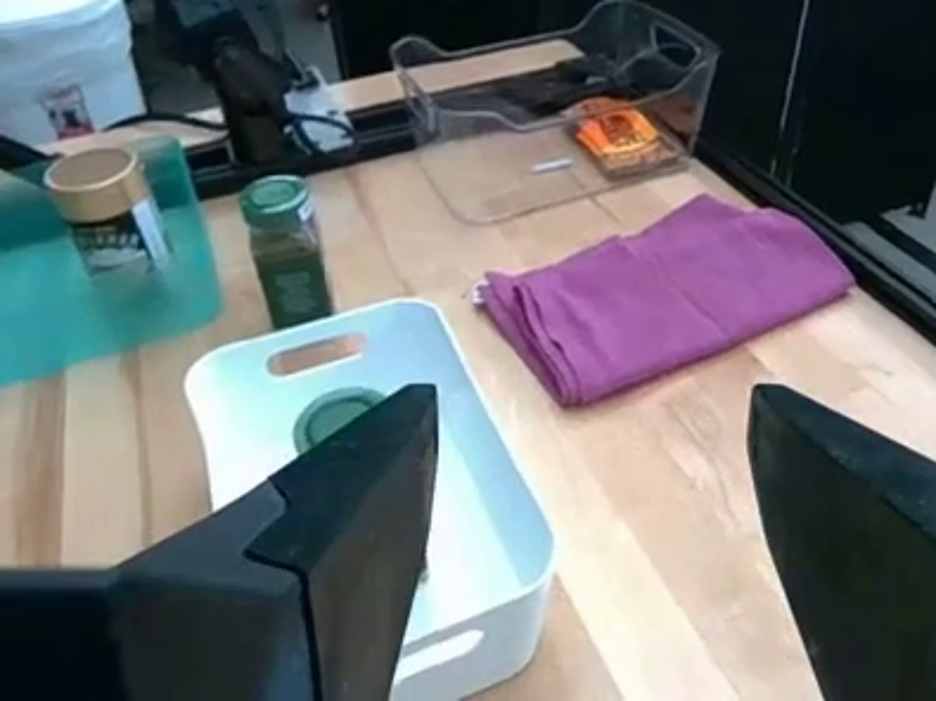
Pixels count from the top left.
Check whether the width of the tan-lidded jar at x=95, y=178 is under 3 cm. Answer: No.
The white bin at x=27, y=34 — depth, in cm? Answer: Roughly 169.1 cm.
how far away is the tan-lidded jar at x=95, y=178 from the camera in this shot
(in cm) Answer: Roughly 49.2 cm.
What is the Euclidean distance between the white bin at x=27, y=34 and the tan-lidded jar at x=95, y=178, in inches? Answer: Roughly 60.1 in.
